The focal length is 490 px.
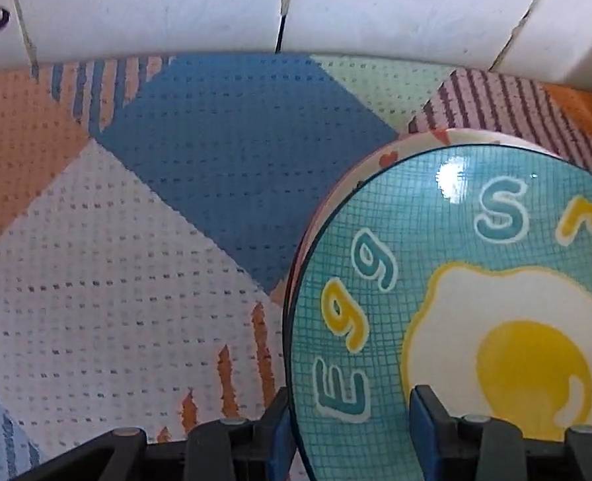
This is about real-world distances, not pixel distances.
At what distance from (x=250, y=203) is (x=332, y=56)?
11.0cm

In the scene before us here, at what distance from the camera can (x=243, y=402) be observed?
0.196m

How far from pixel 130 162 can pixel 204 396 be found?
0.391 ft

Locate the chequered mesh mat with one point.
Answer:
[81, 245]

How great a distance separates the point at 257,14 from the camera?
0.253 metres

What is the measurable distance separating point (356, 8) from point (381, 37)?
1.15 inches

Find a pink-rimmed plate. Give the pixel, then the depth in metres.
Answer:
(469, 139), 0.206 metres

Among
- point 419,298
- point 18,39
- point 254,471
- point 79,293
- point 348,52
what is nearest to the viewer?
point 254,471

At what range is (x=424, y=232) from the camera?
7.30 inches

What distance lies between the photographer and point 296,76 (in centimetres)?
27.0

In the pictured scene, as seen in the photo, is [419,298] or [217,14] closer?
[419,298]

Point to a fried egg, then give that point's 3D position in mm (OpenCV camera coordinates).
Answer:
[512,331], at (86, 35, 182)

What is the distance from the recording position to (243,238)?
0.228 metres

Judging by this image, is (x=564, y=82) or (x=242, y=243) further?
(x=564, y=82)

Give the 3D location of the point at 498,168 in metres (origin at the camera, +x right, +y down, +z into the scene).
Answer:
(0.085, -0.032, 0.198)

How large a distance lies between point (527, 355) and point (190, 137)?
189mm

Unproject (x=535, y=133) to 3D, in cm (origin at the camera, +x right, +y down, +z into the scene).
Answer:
(15.2, -7.3, 28.9)

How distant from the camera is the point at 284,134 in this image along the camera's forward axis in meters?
0.254

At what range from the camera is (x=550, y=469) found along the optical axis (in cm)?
8.0

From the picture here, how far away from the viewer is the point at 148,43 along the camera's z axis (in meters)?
0.259
